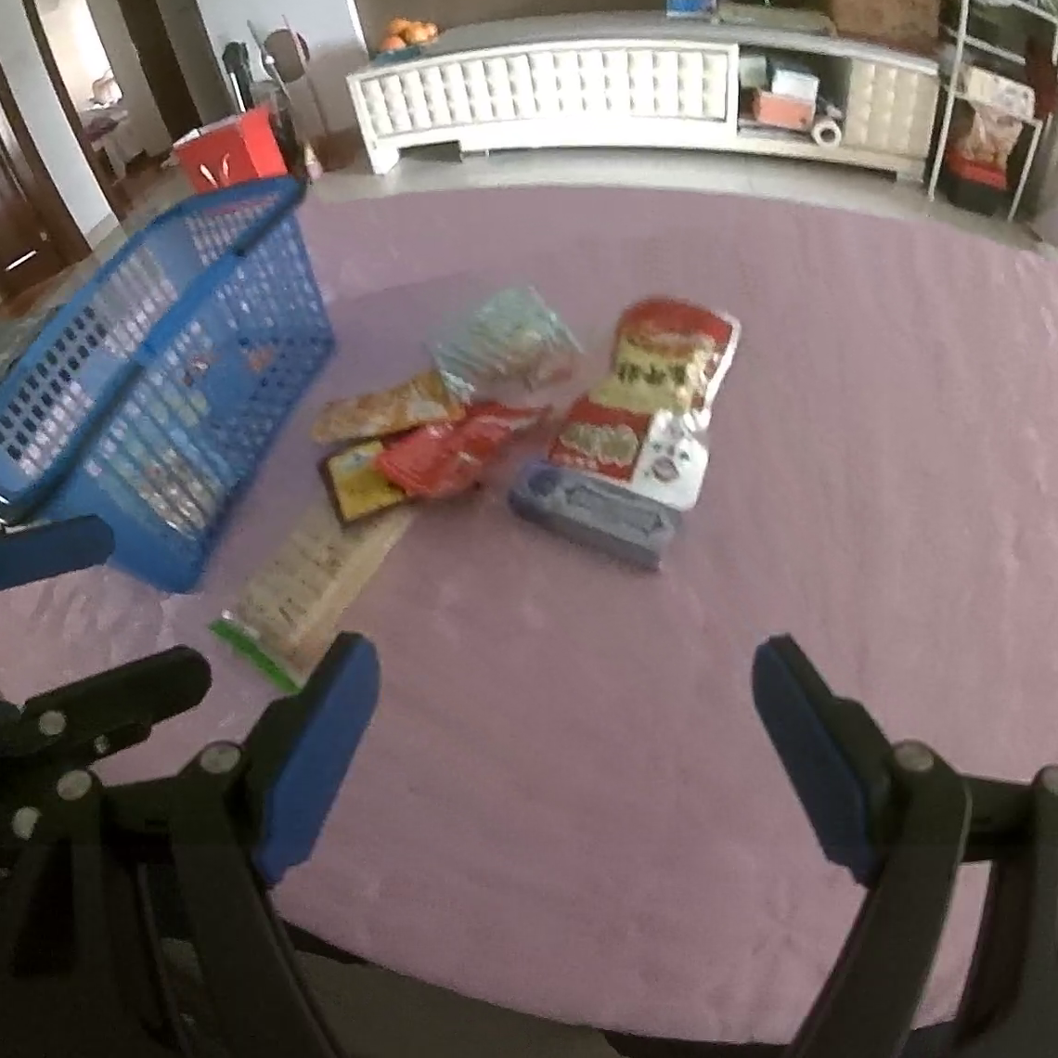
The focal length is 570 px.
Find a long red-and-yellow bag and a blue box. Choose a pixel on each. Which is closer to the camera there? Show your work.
Long red-and-yellow bag: pixel (655, 377), depth ≈ 30.4 cm
Blue box: pixel (593, 513), depth ≈ 26.2 cm
Compare the depths: 26.2 < 30.4
Closer: blue box
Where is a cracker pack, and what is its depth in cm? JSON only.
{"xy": [320, 572], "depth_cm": 26.5}
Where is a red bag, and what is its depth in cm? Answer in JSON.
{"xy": [226, 151], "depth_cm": 147.8}
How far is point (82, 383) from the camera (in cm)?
29.6
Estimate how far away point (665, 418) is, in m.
0.29
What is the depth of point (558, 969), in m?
0.16
